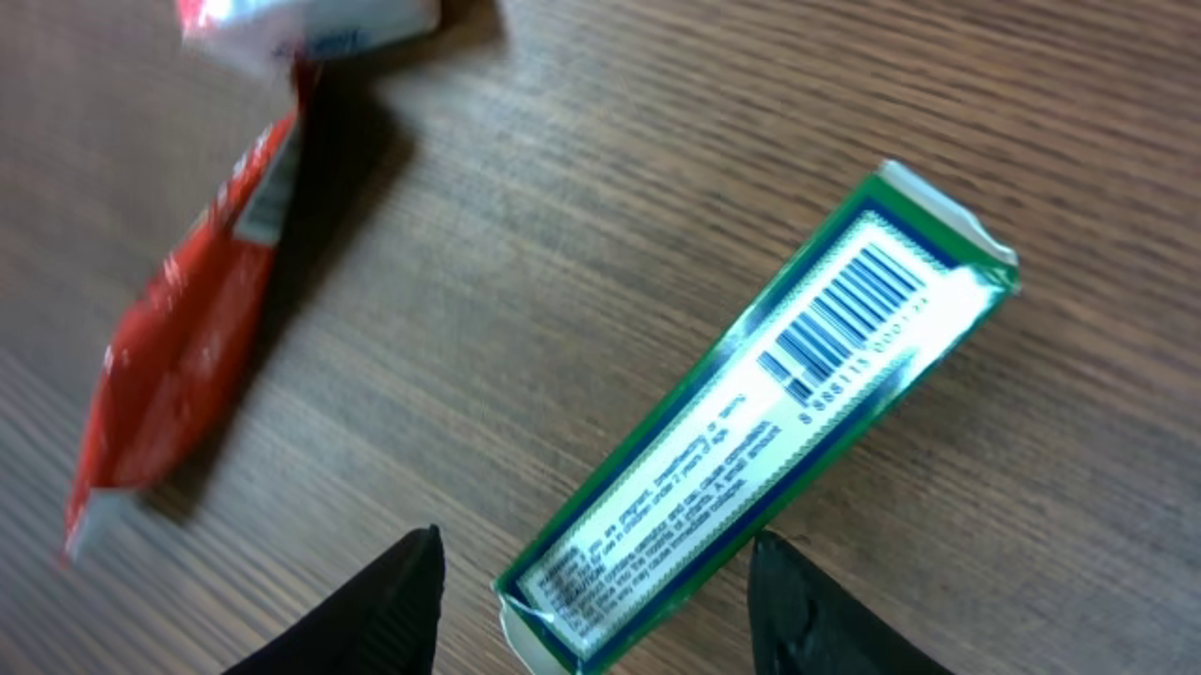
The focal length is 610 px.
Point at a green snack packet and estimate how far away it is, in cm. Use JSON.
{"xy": [897, 278], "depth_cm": 8.2}
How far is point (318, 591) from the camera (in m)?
0.16
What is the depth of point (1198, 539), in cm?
10.1
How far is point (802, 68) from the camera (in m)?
0.12
